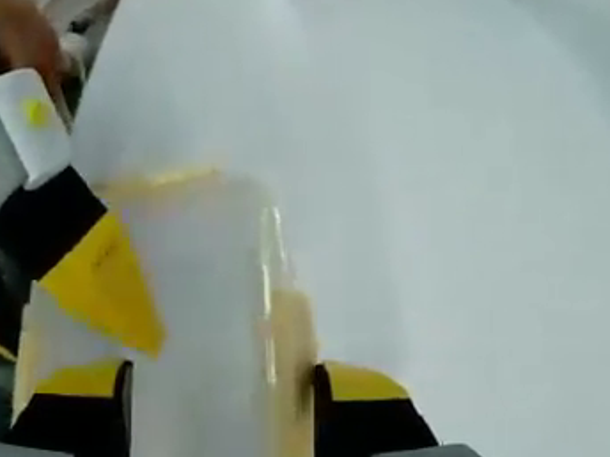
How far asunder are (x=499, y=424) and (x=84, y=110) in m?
0.391

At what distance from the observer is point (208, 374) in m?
0.183

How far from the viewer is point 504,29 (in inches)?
11.55

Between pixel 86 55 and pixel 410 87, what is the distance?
22.65 inches

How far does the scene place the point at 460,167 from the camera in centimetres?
22.9

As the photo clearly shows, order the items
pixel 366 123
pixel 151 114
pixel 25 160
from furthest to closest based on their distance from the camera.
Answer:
pixel 151 114, pixel 366 123, pixel 25 160

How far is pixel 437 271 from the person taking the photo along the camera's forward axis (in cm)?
20.1

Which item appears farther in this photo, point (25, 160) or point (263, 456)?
point (263, 456)

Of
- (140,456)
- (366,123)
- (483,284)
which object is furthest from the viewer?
(366,123)

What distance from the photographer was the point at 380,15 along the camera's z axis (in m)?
0.309

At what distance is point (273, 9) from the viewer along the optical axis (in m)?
0.325

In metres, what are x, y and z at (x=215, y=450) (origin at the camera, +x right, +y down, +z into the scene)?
(-0.039, 0.115, 0.165)

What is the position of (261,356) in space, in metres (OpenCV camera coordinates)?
(-0.020, 0.067, 0.187)

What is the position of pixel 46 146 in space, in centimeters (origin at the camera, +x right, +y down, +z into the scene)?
(-6.4, -2.0, 7.7)

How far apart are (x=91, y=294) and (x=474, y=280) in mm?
188

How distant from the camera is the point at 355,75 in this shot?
271 mm

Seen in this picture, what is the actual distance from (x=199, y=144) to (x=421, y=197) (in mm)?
154

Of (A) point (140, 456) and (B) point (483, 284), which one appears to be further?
(B) point (483, 284)

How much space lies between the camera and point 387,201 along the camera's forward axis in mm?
222

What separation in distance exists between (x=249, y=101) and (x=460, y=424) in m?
0.253

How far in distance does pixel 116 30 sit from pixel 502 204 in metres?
0.418

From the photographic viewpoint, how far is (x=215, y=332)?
0.194m
